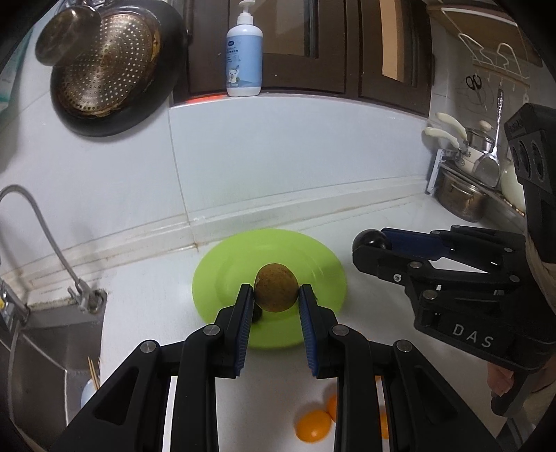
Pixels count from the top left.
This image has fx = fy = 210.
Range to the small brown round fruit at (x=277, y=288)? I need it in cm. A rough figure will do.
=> 12
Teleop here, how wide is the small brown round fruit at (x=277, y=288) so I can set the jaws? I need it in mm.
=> 25
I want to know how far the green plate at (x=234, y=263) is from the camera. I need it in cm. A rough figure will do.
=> 33
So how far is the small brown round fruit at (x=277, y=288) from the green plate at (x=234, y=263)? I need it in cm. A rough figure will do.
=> 23
